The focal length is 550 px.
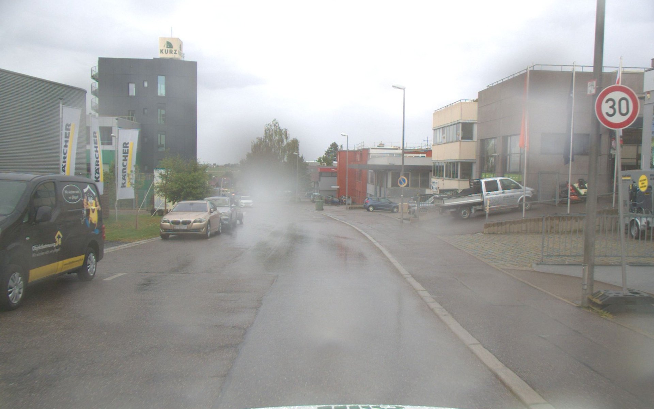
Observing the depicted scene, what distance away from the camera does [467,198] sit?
2973 centimetres

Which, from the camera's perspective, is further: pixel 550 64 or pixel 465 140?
pixel 465 140

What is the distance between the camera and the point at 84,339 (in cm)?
589

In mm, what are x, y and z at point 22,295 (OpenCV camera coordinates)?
(-4209, 1224, 7478)

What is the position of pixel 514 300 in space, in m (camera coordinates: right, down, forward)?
(2.81, 1.45, 8.49)

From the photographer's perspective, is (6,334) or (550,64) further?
(550,64)

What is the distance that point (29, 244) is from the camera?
7.69 meters

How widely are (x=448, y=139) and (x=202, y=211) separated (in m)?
34.9

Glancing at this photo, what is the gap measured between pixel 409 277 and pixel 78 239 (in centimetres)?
615

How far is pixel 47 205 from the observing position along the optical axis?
877cm

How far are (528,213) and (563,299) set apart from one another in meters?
20.7

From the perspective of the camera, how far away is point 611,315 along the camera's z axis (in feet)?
24.0

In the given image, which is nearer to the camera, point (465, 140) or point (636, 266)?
point (636, 266)

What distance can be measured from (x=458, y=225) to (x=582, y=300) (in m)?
18.7

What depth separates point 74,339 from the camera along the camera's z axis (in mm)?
5874

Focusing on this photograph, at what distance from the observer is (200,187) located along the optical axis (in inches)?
1450

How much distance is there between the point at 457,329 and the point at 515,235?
52.1 ft

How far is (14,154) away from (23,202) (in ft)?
84.6

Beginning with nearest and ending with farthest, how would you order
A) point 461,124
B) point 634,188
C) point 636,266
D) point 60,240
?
1. point 60,240
2. point 636,266
3. point 634,188
4. point 461,124

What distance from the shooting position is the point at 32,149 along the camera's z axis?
102 ft

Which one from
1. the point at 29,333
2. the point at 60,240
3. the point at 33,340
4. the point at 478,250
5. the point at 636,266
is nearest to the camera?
the point at 33,340

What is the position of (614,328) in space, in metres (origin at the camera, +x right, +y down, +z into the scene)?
(3.49, 1.50, 6.79)

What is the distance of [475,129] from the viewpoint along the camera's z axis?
48264 millimetres
